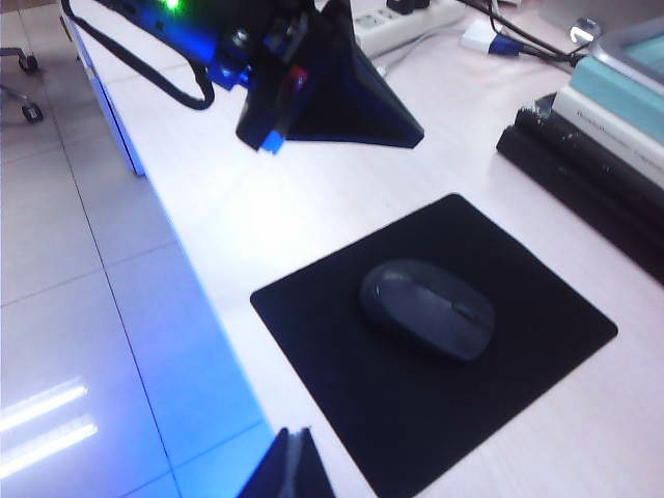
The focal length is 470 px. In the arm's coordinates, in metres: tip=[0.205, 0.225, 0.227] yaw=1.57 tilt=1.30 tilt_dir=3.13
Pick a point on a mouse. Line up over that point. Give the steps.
Mouse: pixel (427, 307)
Going straight down, the gripper lands: below the image
Error right in the image: about 0.074 m
Error up in the image: about 0.156 m
Image right, in the arm's axes = (cos(yaw), sin(yaw)) = (cos(1.57), sin(1.57)) = (0.001, 1.000)
Image up, in the arm's axes = (-sin(yaw), cos(yaw)) = (-1.000, 0.001)
Move = error right * image right + error up * image up = 0.074 * (0.001, 1.000) + 0.156 * (-1.000, 0.001) = (-0.156, 0.074) m
Goal = tip + move = (0.205, 0.225) + (-0.156, 0.074) = (0.049, 0.299) m
Distance to move = sqrt((-0.156)^2 + 0.074^2) = 0.173 m
Lined up to begin with (within 0.02 m)? 0.173 >= 0.02, so no
